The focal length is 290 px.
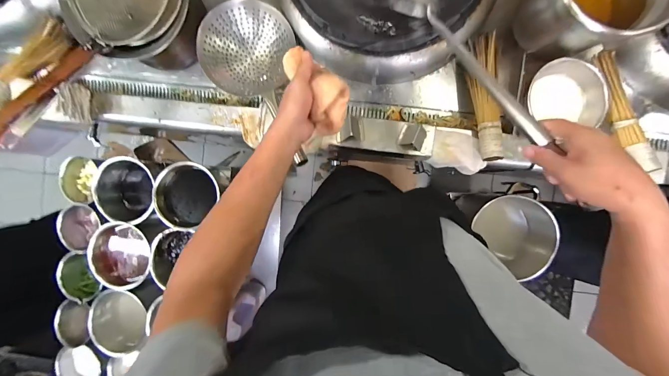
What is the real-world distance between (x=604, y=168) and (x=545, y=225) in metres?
0.664

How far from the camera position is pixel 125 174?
752mm

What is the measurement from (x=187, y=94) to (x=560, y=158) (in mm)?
836

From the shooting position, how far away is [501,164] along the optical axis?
682 mm

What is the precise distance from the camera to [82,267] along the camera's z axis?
78.2 cm

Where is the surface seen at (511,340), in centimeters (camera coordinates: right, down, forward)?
(12.5, 10.7, 20.6)

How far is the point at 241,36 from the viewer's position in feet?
2.418

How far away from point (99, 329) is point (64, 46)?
0.731 m

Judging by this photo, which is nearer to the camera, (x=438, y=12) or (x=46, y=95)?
(x=438, y=12)

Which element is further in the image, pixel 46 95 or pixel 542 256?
pixel 542 256

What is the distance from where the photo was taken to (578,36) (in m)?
0.542

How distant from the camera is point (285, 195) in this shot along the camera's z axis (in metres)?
1.504

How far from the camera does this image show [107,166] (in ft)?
2.264

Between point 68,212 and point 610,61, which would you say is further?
point 68,212

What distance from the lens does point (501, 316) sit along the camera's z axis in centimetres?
22.3

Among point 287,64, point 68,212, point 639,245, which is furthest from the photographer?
point 68,212

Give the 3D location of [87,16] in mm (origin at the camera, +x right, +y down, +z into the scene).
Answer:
(-527, -366, 625)

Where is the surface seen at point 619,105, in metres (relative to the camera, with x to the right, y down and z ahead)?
(0.634, -0.184, 0.651)

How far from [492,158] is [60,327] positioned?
3.752 ft

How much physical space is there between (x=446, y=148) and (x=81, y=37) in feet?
2.764

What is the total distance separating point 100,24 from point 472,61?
2.462ft

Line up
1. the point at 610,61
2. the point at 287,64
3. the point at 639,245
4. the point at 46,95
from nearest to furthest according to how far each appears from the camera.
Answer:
1. the point at 639,245
2. the point at 287,64
3. the point at 46,95
4. the point at 610,61

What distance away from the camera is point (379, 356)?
199mm
